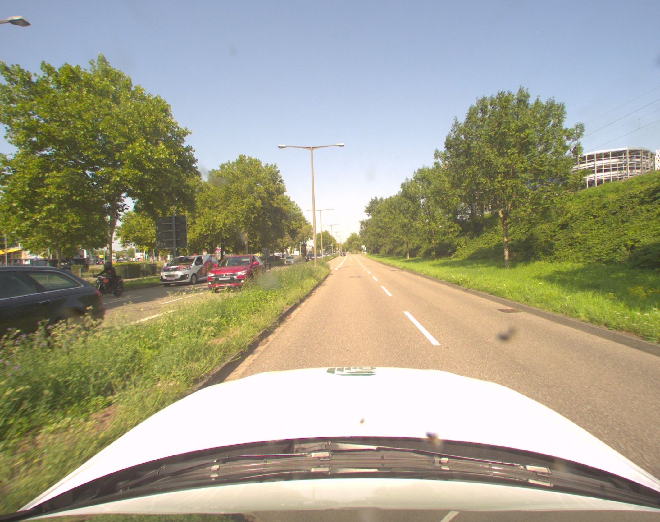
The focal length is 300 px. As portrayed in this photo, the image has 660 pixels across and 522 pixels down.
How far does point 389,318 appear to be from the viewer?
7.02 metres

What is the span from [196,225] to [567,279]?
43603mm

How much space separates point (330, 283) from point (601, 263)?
39.1 feet

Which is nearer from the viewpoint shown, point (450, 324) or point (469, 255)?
point (450, 324)

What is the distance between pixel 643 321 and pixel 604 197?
1856 cm

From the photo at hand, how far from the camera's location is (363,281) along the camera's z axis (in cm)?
1657

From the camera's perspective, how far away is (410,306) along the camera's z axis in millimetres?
8550

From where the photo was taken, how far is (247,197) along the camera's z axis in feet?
126

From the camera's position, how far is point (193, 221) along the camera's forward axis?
1629 inches

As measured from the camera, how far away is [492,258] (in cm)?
2280

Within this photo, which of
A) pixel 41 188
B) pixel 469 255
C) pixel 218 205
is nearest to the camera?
pixel 41 188

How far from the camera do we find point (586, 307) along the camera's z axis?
600 centimetres

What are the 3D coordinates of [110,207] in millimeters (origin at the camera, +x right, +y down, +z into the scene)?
(-13358, -3268, 19128)

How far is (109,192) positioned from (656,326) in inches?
816

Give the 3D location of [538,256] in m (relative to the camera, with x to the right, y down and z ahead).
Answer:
(12.58, -0.28, 17.46)

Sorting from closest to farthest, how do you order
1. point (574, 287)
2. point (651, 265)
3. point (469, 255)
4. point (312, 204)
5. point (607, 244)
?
point (574, 287) < point (651, 265) < point (607, 244) < point (312, 204) < point (469, 255)

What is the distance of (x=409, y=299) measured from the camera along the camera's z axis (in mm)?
9940

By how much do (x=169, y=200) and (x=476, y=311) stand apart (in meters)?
19.1

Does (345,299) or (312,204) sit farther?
(312,204)

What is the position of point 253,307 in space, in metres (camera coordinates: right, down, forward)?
(-1.76, 1.07, 7.23)

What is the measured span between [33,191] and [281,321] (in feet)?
60.8

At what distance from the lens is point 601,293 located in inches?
298

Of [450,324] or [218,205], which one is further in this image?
[218,205]
